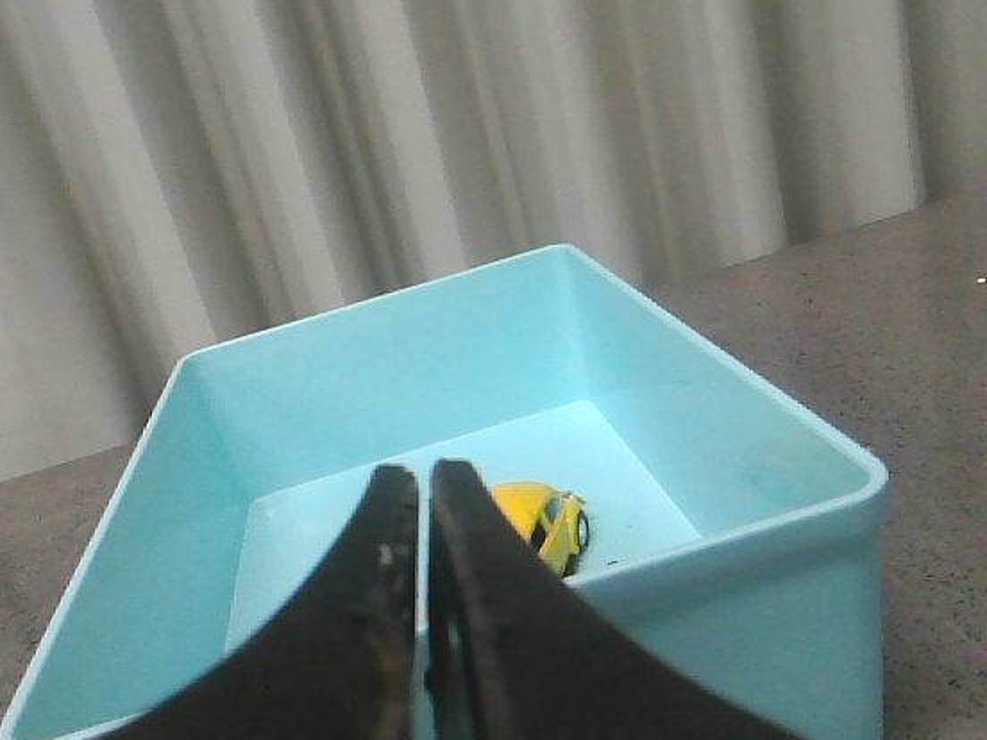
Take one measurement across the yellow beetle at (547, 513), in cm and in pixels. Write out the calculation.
Physical span: about 4.1 cm
Endpoints: (519, 483), (582, 551)
Apparent span = sqrt((582 - 519)^2 + (551 - 483)^2) = 93 px
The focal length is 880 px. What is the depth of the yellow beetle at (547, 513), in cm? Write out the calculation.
Depth = focal length * physical span / apparent span = 880 * 4.1 / 93 = 38.8 cm
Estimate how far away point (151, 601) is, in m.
0.34
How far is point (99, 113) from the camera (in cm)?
64.0
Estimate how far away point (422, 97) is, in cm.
66.3
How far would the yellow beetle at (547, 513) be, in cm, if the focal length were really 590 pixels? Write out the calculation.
Depth = focal length * physical span / apparent span = 590 * 4.1 / 93 = 26.0 cm
